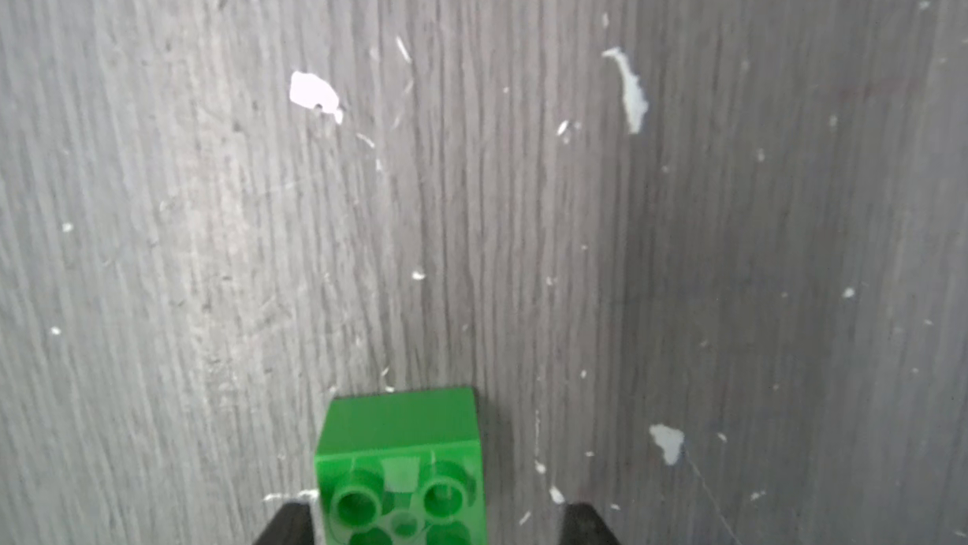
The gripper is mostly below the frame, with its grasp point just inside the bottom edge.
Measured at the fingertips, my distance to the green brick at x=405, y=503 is 1.1 cm.
